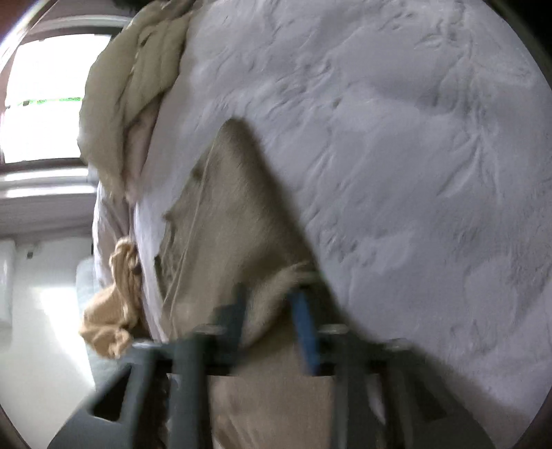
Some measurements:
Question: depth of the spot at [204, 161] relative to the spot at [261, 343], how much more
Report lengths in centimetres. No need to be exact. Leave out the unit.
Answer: 4

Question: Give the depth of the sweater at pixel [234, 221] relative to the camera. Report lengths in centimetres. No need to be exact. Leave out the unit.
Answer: 15

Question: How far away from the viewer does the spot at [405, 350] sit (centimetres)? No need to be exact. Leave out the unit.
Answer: 6

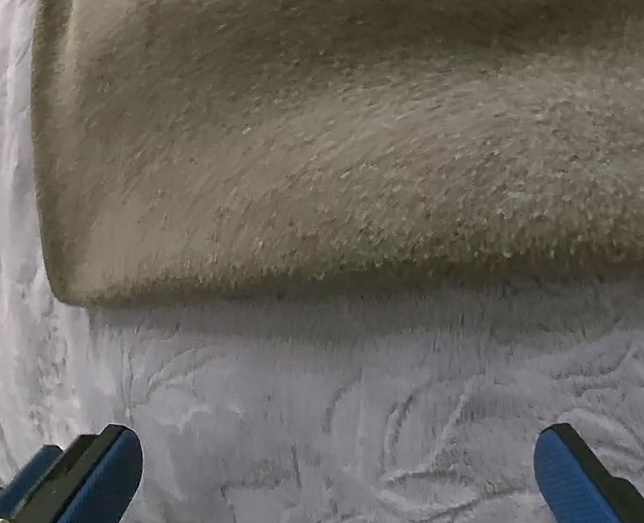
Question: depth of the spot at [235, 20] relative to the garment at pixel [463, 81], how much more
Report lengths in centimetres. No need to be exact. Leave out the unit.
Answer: 3

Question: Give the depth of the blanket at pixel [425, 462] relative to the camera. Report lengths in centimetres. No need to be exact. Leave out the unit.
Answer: 12

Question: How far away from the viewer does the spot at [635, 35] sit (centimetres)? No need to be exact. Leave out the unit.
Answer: 8

